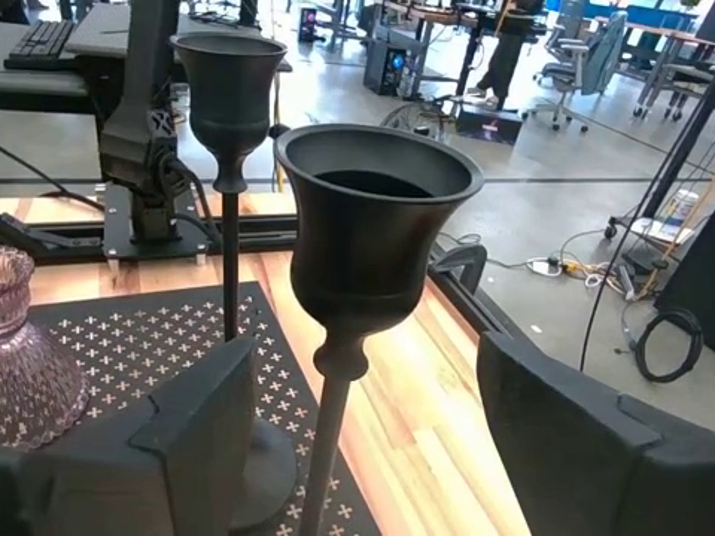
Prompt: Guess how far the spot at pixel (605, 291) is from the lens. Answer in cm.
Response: Depth: 249.3 centimetres.

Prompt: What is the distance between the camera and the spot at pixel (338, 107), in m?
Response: Somewhere near 4.253 metres.

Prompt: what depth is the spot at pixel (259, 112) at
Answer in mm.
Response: It's about 143 millimetres away.

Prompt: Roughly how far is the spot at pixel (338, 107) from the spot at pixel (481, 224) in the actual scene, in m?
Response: About 1.986 metres, straight-line.

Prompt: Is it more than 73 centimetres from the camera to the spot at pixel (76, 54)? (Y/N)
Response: Y

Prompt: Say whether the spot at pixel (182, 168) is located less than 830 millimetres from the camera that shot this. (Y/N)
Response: Y

